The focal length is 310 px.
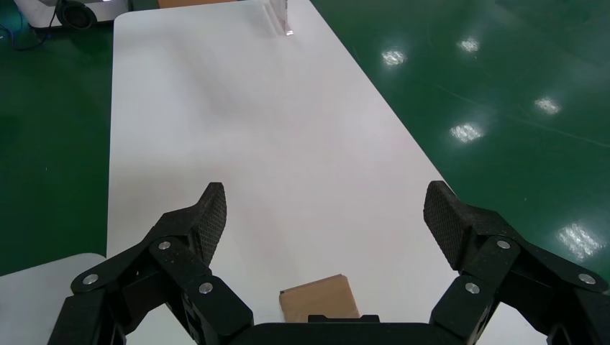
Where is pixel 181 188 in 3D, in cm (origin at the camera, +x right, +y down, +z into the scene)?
(-22.8, 2.3, 57.0)

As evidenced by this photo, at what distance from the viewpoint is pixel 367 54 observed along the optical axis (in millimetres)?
799

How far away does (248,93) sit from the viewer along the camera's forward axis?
0.719 meters

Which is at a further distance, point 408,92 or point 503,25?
point 503,25

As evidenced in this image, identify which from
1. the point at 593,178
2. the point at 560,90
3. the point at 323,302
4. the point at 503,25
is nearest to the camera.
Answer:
the point at 323,302

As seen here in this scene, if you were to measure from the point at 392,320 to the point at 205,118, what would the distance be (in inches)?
20.66

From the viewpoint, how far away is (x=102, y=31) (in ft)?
6.695

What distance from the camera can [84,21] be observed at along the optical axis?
2107 millimetres

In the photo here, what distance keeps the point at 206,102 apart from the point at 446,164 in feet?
1.715

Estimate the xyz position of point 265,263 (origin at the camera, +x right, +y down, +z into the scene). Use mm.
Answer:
(-64, 137, 490)

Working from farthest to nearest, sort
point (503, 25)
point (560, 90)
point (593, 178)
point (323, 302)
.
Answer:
point (503, 25), point (560, 90), point (593, 178), point (323, 302)

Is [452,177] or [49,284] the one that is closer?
[452,177]

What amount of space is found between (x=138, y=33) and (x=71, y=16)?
177.3 centimetres

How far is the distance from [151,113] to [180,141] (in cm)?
11.8

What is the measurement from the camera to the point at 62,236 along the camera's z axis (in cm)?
78.8

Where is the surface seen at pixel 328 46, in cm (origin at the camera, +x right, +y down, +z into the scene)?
(5.6, -34.0, 82.0)

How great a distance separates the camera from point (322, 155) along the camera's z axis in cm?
61.2

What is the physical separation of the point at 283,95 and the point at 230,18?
1.239 feet

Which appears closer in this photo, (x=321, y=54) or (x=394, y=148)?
(x=394, y=148)

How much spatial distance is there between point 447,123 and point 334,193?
0.301 metres

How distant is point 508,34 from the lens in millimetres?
849

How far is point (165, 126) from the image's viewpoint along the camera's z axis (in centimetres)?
66.2

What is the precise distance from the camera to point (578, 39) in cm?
83.3
